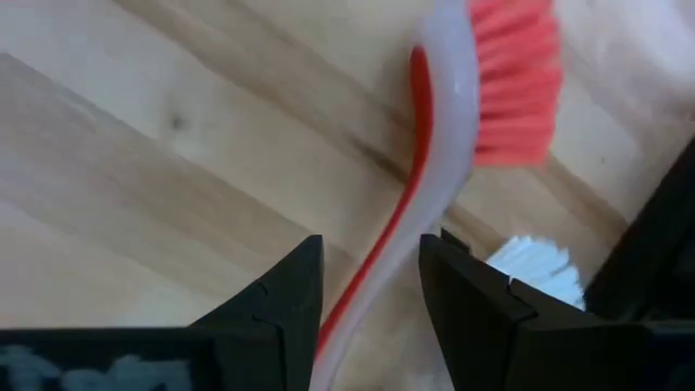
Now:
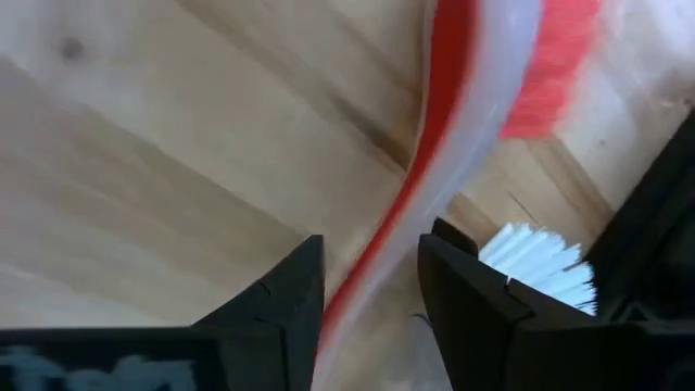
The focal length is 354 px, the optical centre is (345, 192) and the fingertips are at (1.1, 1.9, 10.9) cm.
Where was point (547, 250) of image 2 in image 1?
[543, 256]
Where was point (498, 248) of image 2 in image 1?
[507, 257]
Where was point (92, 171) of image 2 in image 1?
[187, 201]
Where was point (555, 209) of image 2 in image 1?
[562, 221]
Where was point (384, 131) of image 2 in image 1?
[391, 160]
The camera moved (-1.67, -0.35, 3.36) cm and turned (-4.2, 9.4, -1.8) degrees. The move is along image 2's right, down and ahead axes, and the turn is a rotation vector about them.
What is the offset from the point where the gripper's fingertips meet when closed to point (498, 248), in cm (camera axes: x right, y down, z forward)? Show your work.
Same point in image 1: (507, 257)
Lens distortion: small
Corrected for the turn = (507, 257) rotated by (4.2, -9.4, 1.8) degrees = (438, 231)
Disparity in x = 438 - 498 = -60 px
Pixels from centre = 438 - 345 = 93 px
Depth = (focal length · move right - pixels from centre · move ahead) / disparity = (354 · (-1.67) - 93 · 3.36) / (-60) = (-591.18 - 312.48) / (-60) = -903.66 / (-60) = 15.1 cm
Right of the camera = (x - centre x) · depth / focal length = (498 - 345) · 15.1 / 354 = 6.5 cm
Down from the camera = (y - centre y) · depth / focal length = (248 - 192) · 15.1 / 354 = 2.4 cm
Offset = (right, down, depth) - fingertips = (6.5, 2.4, 15.1) - (1.1, 1.9, 10.9) = (5.4, 0.5, 4.2) cm
Between the fingers? no
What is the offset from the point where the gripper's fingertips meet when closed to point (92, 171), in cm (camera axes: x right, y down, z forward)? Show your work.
Same point in image 1: (187, 201)
Lens distortion: small, but there's too little parallax to triangulate reliably
Depth ≈ 9.2 cm
Right of the camera = (x - centre x) · depth / focal length = (92 - 345) · 9.2 / 354 = -6.6 cm
Down from the camera = (y - centre y) · depth / focal length = (171 - 192) · 9.2 / 354 = -0.5 cm
Offset = (right, down, depth) - fingertips = (-6.6, -0.5, 9.2) - (1.1, 1.9, 10.9) = (-7.7, -2.4, -1.7) cm
Between the fingers? no
